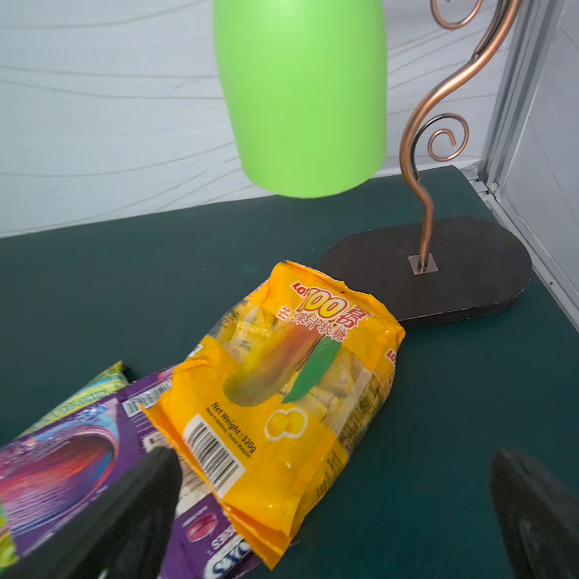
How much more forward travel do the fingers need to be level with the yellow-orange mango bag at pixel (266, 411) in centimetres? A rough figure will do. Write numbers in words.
ten centimetres
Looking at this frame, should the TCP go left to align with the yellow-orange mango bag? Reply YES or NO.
YES
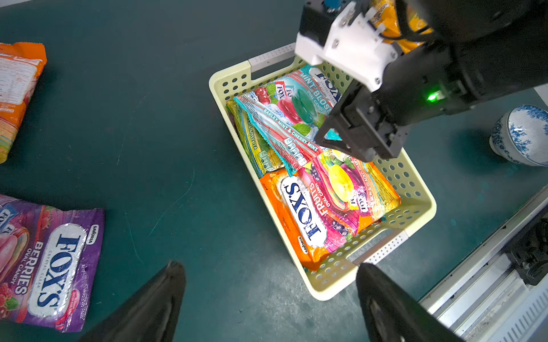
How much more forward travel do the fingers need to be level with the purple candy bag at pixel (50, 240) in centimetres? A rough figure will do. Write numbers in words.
ten centimetres
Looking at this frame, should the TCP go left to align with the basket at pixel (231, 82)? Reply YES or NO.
YES
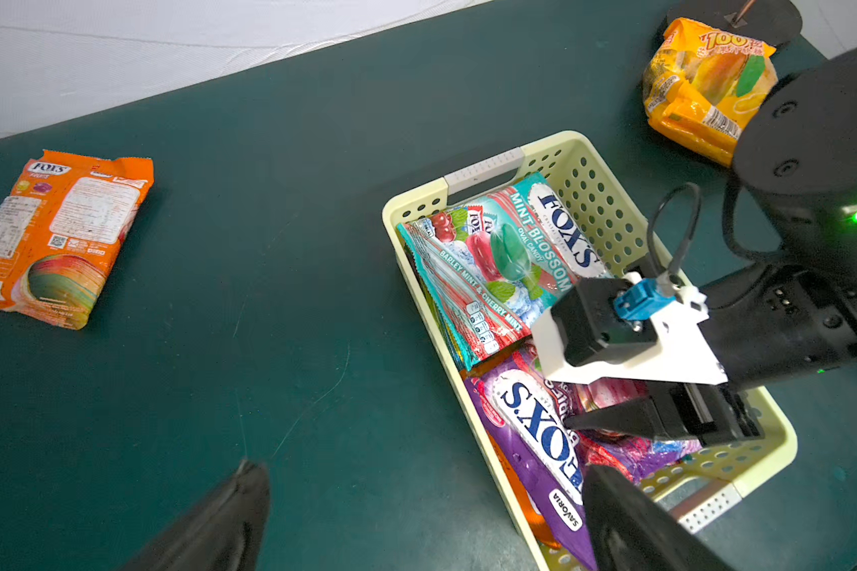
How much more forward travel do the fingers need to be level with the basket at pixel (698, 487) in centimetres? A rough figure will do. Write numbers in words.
nine centimetres
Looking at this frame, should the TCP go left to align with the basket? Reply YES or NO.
NO
